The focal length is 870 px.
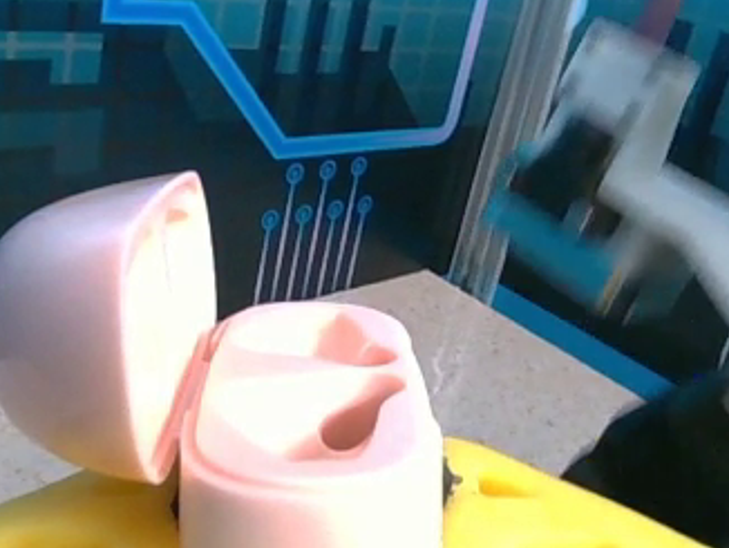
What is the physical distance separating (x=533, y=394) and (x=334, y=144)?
10.26 inches

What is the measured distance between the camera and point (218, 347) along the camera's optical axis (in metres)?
0.079

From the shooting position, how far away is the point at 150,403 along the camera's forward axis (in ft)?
0.213

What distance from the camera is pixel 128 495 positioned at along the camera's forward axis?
0.247 feet

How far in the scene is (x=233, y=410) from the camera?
0.069m

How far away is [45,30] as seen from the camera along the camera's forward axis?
0.508 metres

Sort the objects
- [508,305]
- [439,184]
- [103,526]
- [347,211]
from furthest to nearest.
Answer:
1. [508,305]
2. [439,184]
3. [347,211]
4. [103,526]

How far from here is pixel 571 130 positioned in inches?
7.08

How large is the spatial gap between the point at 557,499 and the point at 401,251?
0.788 metres

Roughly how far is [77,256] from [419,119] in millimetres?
747

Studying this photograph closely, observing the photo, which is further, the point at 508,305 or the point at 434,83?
the point at 508,305

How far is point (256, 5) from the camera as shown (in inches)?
24.02

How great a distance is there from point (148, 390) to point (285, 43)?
24.01 inches

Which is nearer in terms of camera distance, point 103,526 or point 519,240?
point 103,526

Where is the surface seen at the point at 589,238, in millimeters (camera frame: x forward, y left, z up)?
(184, -46, 8)

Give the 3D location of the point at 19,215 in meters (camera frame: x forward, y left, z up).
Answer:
(0.552, 0.225, 0.037)

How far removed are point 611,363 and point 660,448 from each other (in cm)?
70.9

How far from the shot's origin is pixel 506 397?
720 mm

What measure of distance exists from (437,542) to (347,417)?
13 mm

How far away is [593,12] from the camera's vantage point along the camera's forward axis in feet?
2.637

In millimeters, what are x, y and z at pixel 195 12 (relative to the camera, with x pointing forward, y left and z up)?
(576, 116, 179)

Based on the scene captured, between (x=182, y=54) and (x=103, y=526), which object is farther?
(x=182, y=54)

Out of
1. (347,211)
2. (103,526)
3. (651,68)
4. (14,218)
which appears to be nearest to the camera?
(103,526)
